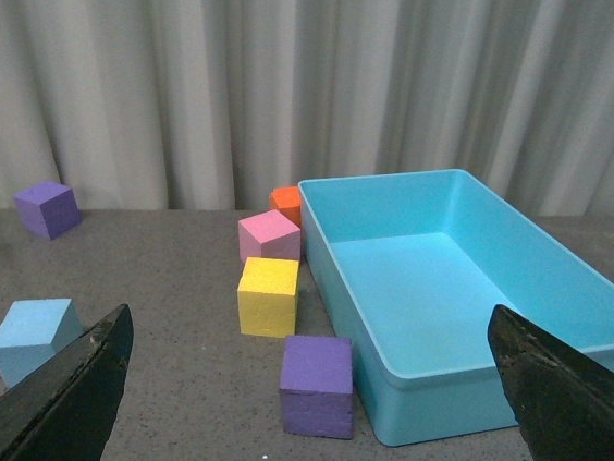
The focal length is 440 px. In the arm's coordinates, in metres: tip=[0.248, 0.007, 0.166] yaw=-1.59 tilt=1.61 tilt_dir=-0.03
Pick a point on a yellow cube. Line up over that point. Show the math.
Yellow cube: pixel (267, 292)
Where the gripper would land: below the picture
Offset right in the picture ≈ -0.012 m
Offset up in the picture ≈ 0.263 m
Picture right, in the arm's axes = (cos(yaw), sin(yaw)) = (cos(-1.59), sin(-1.59)) = (-0.019, -1.000)
Picture up, in the arm's axes = (-sin(yaw), cos(yaw)) = (1.000, -0.019)
Move = offset right × picture right + offset up × picture up = -0.012 × (-0.019, -1.000) + 0.263 × (1.000, -0.019) = (0.263, 0.007) m
Goal = tip + move = (0.248, 0.007) + (0.263, 0.007) = (0.511, 0.014) m
Length of the move = √(0.263² + 0.007²) = 0.263 m
Lined up before moving (within 0.02 m)? 0.263 ≥ 0.02, so no
